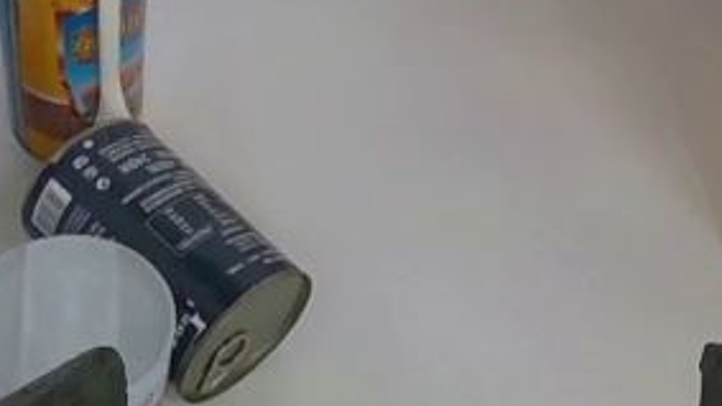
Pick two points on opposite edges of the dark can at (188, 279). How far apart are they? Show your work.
Physical span ≈ 12.5 cm
Opposite edges: (60, 151), (266, 357)
Span in the image = sqrt((266 - 60)^2 + (357 - 151)^2) = 291 px
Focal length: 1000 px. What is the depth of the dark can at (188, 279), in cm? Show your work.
Depth = focal length * physical span / span in the image = 1000 * 12.5 / 291 = 43.0 cm
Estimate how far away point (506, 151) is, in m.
0.581
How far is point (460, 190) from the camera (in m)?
0.555
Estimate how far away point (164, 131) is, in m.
0.529
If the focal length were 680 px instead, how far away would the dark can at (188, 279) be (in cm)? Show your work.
Depth = focal length * physical span / span in the image = 680 * 12.5 / 291 = 29.2 cm
